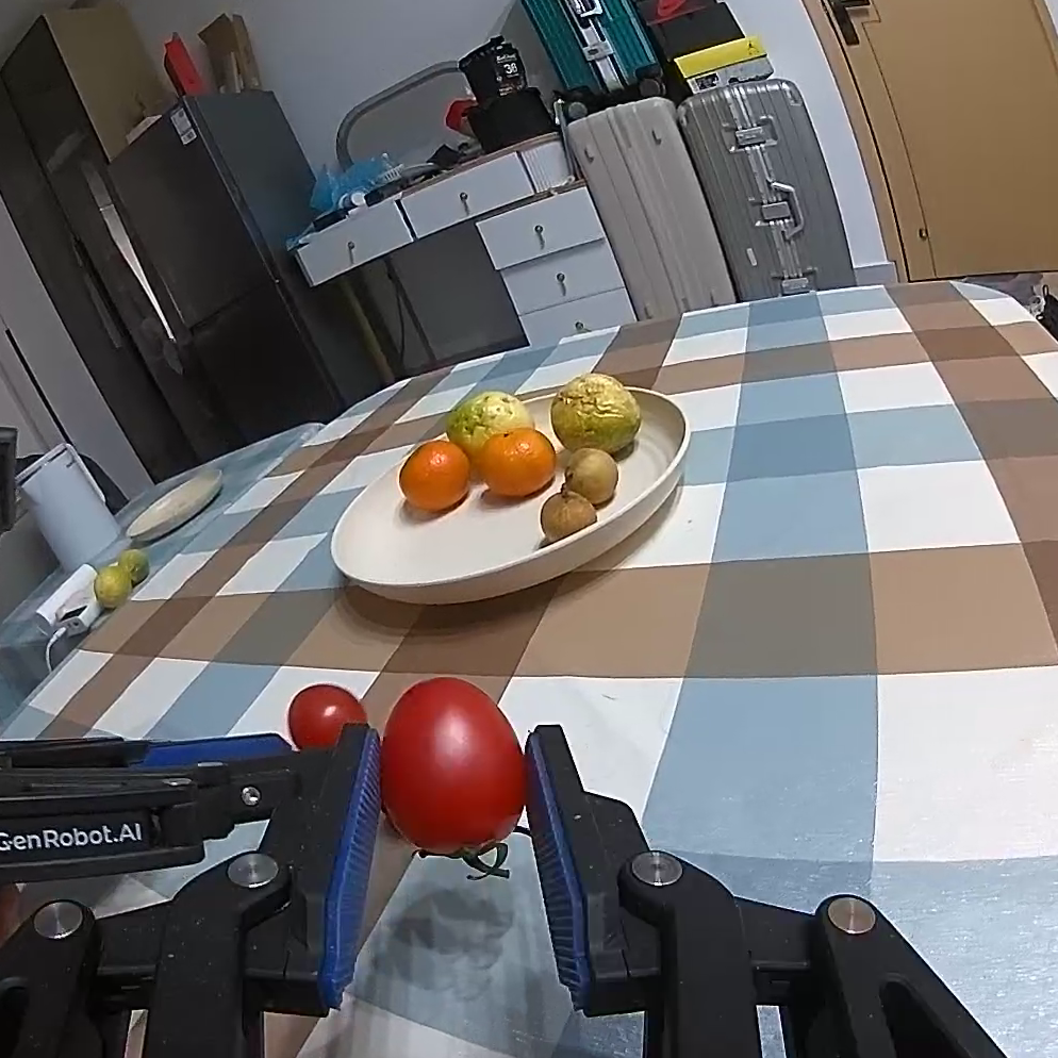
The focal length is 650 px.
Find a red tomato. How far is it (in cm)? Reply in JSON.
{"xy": [451, 765], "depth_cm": 11.2}
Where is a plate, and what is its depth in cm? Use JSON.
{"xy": [197, 492], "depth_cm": 106.5}
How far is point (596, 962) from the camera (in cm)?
6.6
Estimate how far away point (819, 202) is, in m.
1.28
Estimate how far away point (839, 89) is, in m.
1.36
